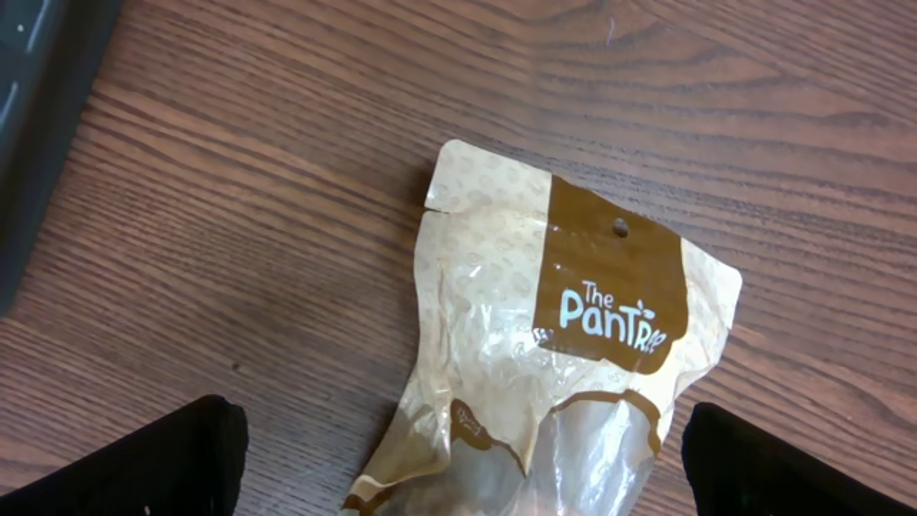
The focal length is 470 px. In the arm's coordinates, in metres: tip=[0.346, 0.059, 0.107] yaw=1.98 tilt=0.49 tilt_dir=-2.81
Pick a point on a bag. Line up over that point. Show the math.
Bag: at (575, 359)
Where the gripper would land: (448, 363)
Gap right in the image ≈ 0.043 m
Gap up in the image ≈ 0.003 m
Image right, in the arm's axes = (cos(yaw), sin(yaw)) = (cos(1.98), sin(1.98)) = (-0.398, 0.917)
Image up, in the arm's axes = (-sin(yaw), cos(yaw)) = (-0.917, -0.398)
Move = gap right × image right + gap up × image up = 0.043 × (-0.398, 0.917) + 0.003 × (-0.917, -0.398) = (-0.020, 0.038) m
Target = tip + move = (0.346, 0.059) + (-0.020, 0.038) = (0.326, 0.097) m
Distance to move = √((-0.020)² + 0.038²) = 0.043 m
Already lined up (within 0.02 m)? 0.043 ≥ 0.02, so no
